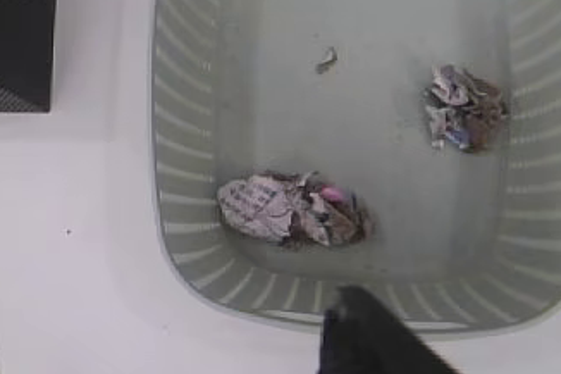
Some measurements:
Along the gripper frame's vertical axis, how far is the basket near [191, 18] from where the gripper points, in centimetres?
3 centimetres down
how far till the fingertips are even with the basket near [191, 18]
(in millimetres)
Approx. 257 millimetres
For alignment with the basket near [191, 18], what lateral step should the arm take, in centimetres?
2 centimetres to the right
